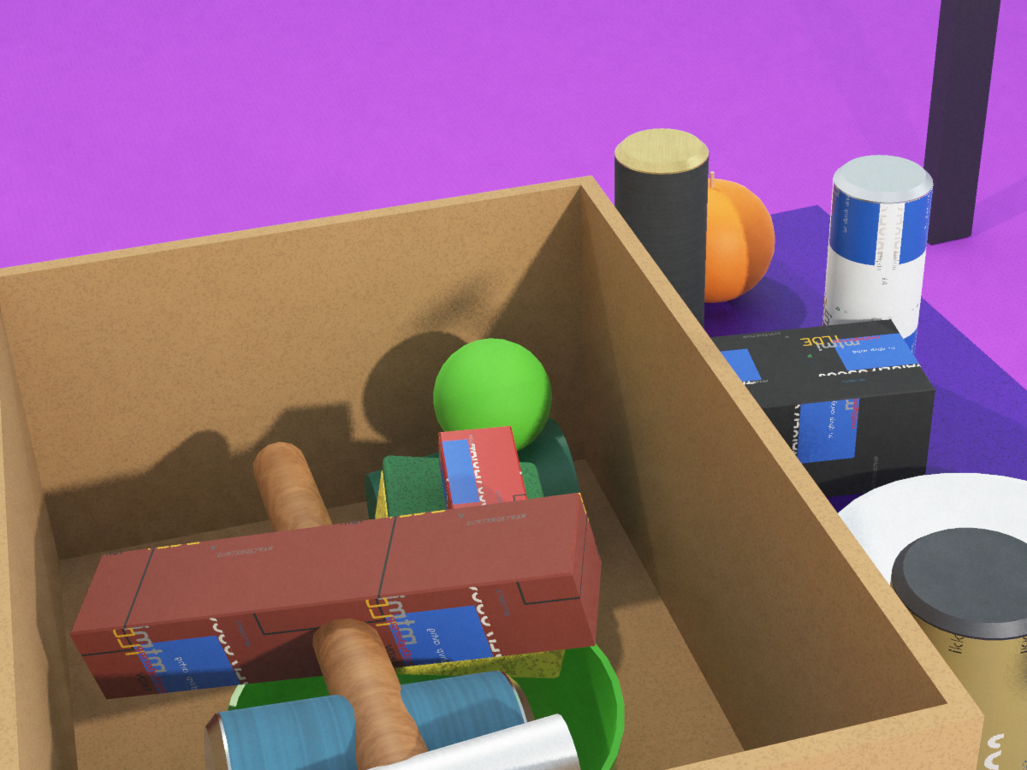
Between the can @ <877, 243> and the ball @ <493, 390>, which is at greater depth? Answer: Checking the can @ <877, 243> against the ball @ <493, 390>, the farther from the camera turns out to be the can.
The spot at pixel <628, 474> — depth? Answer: Seen from the camera, the spot at pixel <628, 474> lies at a depth of 34 in.
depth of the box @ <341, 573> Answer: Seen from the camera, the box @ <341, 573> lies at a depth of 26 in.
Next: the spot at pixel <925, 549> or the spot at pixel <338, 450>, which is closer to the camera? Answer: Weighing the spot at pixel <925, 549> against the spot at pixel <338, 450> for camera distance, the nearer is the spot at pixel <925, 549>.
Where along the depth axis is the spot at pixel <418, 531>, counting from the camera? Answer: Along the camera's viewing axis, the spot at pixel <418, 531> is 26 in out.
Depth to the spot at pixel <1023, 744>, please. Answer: From the viewpoint of this photo, the spot at pixel <1023, 744> is 27 in away.
